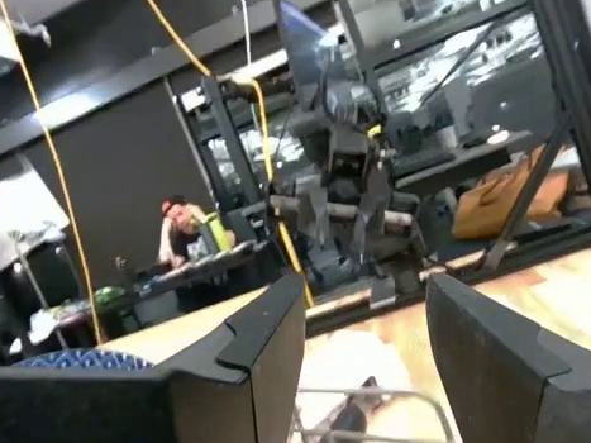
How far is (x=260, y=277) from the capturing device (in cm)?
228.8

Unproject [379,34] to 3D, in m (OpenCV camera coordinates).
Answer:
(0.705, -1.569, 3.400)

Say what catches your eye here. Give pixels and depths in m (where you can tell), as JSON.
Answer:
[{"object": "rack wire", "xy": [396, 393]}, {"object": "person", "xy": [177, 225], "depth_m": 2.679}]

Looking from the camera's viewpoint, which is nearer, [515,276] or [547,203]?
[515,276]

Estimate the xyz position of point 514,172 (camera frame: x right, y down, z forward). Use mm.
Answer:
(811, -180, 1468)

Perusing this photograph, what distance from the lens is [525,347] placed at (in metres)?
0.06

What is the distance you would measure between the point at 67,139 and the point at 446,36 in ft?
10.84

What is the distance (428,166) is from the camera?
1.07 m

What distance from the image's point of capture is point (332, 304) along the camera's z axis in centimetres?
91.3

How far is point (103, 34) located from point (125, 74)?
0.39 m

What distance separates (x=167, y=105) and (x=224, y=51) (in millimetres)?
672

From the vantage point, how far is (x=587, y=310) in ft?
1.63

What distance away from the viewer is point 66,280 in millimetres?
3666

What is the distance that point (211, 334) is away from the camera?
0.07 m

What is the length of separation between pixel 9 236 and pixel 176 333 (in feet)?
11.18

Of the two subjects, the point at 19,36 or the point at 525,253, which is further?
the point at 19,36

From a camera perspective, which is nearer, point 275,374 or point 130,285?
point 275,374

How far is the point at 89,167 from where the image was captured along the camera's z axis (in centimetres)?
356.1
